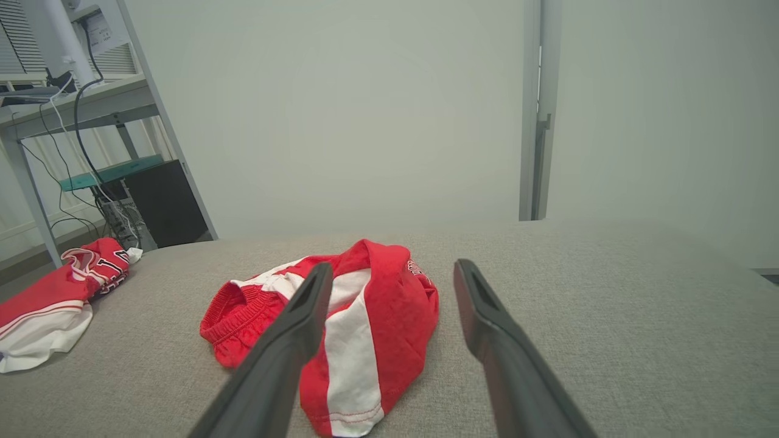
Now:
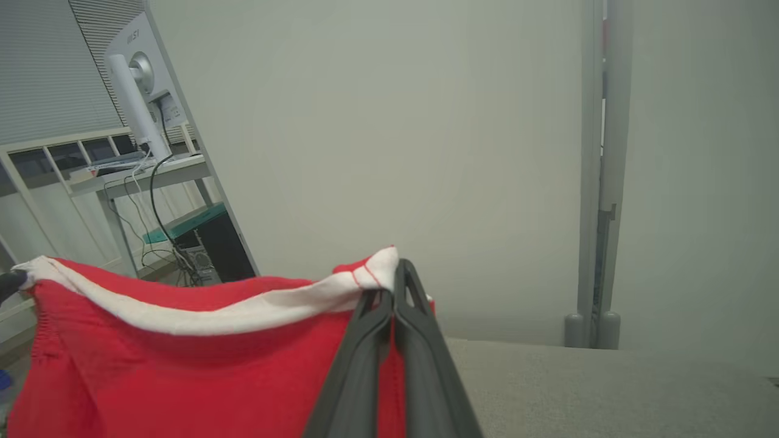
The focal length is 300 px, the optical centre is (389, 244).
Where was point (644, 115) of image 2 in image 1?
[573, 31]
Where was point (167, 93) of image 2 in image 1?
[96, 11]
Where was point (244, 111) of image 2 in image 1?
[197, 18]
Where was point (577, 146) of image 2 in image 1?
[521, 59]
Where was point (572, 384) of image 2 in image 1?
[524, 231]
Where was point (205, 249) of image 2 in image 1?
[134, 202]
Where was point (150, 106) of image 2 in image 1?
[73, 25]
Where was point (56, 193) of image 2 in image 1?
out of view
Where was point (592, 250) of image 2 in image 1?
[531, 159]
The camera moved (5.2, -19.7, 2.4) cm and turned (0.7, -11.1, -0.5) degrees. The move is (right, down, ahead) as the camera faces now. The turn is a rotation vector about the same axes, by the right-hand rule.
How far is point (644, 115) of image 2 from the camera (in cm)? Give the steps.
In image 1: (573, 31)
Lens distortion: too large to triangulate
Depth: about 47.0 cm
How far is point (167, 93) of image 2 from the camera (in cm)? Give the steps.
In image 1: (96, 11)
Lens distortion: too large to triangulate
Depth: about 100.8 cm
